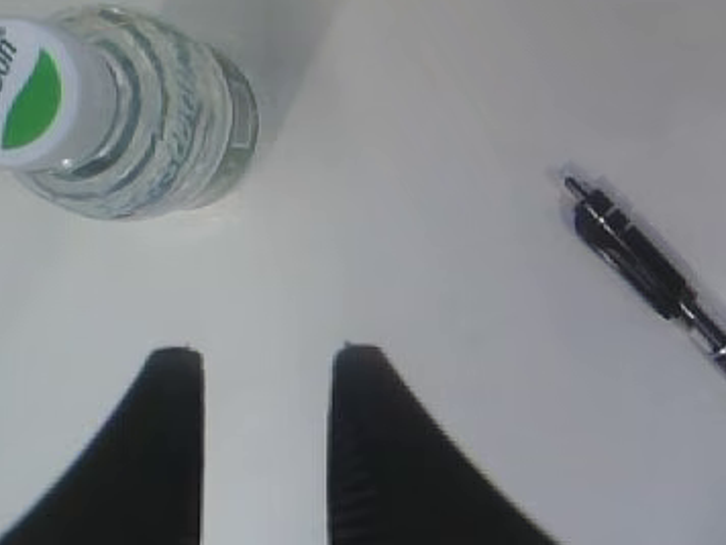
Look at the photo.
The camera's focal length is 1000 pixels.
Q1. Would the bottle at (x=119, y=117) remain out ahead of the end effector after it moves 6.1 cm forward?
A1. yep

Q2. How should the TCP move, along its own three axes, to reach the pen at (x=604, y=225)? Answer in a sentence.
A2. In the end effector's own frame, reaching the pen at (x=604, y=225) takes a move of 12.0 cm to the right, 7.4 cm down and 21.6 cm forward.

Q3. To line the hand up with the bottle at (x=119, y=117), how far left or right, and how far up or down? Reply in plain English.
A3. 3.1 cm to the left and 0.1 cm up to line up with the bottle at (x=119, y=117).

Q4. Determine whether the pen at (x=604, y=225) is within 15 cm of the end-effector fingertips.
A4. nope

